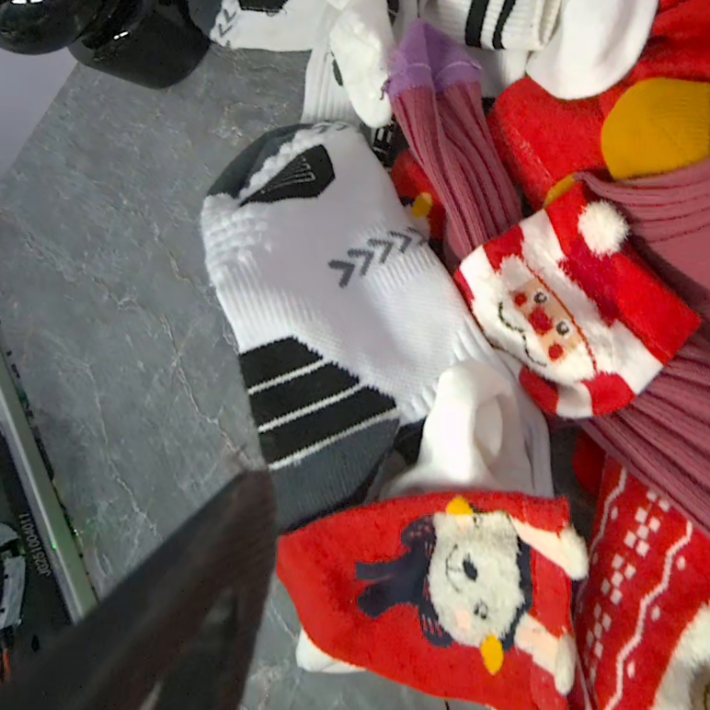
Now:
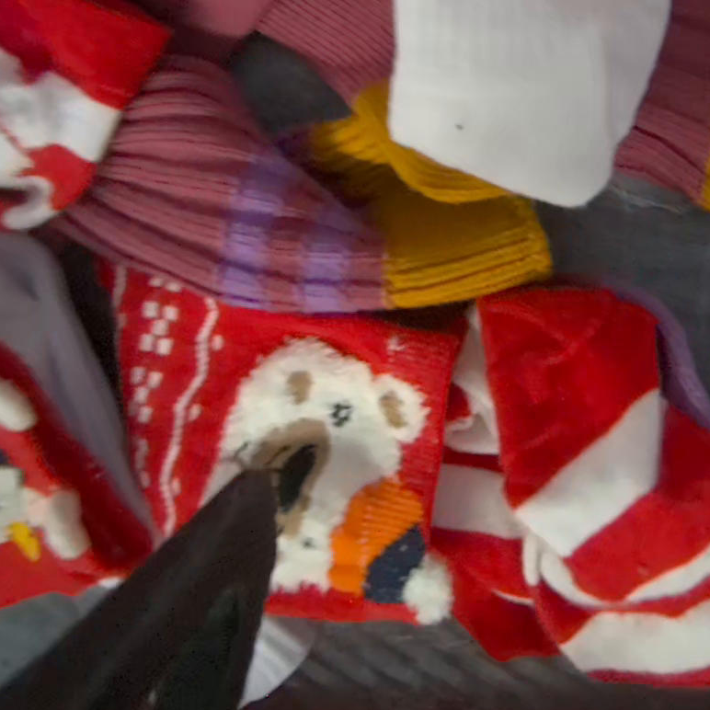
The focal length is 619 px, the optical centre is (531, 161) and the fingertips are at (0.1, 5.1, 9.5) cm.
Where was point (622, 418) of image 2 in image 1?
out of view
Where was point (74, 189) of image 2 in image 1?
[614, 406]
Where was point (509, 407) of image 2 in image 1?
out of view
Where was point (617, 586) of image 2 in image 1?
out of view
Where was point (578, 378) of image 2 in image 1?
out of view
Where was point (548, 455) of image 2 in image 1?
out of view
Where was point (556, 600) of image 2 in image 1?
out of view
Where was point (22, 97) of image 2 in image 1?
[603, 335]
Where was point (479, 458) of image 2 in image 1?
out of view
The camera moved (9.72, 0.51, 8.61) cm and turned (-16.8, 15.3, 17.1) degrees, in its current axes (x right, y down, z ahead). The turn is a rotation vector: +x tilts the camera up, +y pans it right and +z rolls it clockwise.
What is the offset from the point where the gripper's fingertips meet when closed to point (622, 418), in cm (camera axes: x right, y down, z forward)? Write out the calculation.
In image 1: out of view, so can't triangulate
Depth: about 12.4 cm
Right of the camera: about 1.8 cm
Down from the camera: about 4.8 cm
From the fingertips = (right, down, depth) - fingertips = (1.8, 4.8, 12.4) - (0.1, 5.1, 9.5) = (1.7, -0.3, 2.9) cm
Would the fingertips close on that exact spot? no
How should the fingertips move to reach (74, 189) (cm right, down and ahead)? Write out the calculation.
In image 1: (614, 406)
Lens distortion: small
With the camera's turn undone = (614, 406) rotated by (16.8, -15.3, -17.1) degrees = (487, 205)
Shift in x = 487 - 74 = 413 px
Pixels from centre = 487 - 531 = -44 px
Depth = (focal length * move right - pixels from centre * move ahead) / shift = (619 * 9.72 - (-44) * 8.61) / 413 = (6016.68 - (-378.84)) / 413 = 6395.52 / 413 = 15.5 cm
Right of the camera = (x - centre x) * depth / focal length = (74 - 531) * 15.5 / 619 = -11.4 cm
Down from the camera = (y - centre y) * depth / focal length = (189 - 161) * 15.5 / 619 = 0.7 cm
From the fingertips = (right, down, depth) - fingertips = (-11.4, 0.7, 15.5) - (0.1, 5.1, 9.5) = (-11.5, -4.4, 6.0) cm
Would the fingertips close on that exact spot? no
